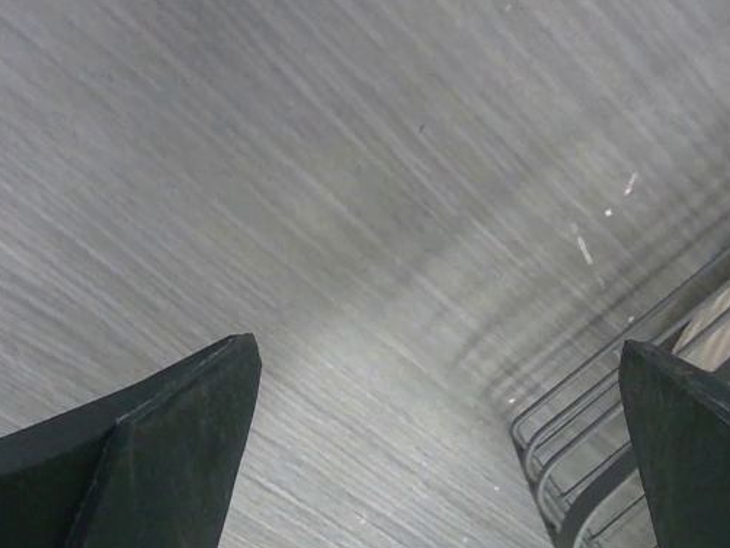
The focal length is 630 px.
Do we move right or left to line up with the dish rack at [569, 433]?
right
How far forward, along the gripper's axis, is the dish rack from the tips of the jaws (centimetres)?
6
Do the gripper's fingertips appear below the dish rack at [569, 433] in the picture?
no
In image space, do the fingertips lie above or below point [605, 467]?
above
